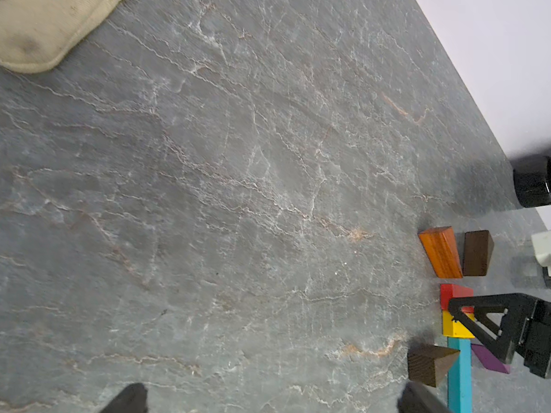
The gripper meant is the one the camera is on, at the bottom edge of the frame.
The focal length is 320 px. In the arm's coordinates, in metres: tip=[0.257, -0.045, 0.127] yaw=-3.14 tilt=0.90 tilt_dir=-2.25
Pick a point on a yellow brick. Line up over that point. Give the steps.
Yellow brick: at (452, 328)
Where the gripper would land: (145, 346)
Offset right in the picture ≈ 0.354 m
Offset up in the picture ≈ -0.015 m (measured in the arm's xy plane; from this camera angle, the point appears above the landing spot)
Picture right, in the arm's axes = (cos(yaw), sin(yaw)) = (cos(-3.14), sin(-3.14)) = (-1.000, -0.002)
Picture up, in the arm's axes = (-sin(yaw), cos(yaw)) = (0.002, -1.000)
Move = offset right · picture right + offset up · picture up = 0.354 · (-1.000, -0.002) + (-0.015) · (0.002, -1.000) = (-0.354, 0.014) m
New position = tip + move = (0.257, -0.045) + (-0.354, 0.014) = (-0.097, -0.031) m
Distance to move = √((-0.354)² + 0.014²) = 0.354 m
Lined up before moving (within 0.02 m)? 0.354 ≥ 0.02, so no
